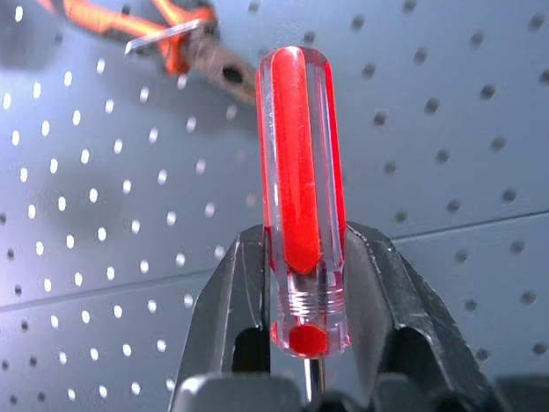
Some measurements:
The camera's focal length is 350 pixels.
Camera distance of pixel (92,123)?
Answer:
20.7 cm.
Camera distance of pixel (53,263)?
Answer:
22.3 cm.
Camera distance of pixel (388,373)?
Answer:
6.5 cm.
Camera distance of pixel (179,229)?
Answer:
19.7 cm.
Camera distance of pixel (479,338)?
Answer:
16.2 cm.
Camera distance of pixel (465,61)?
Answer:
15.7 cm.
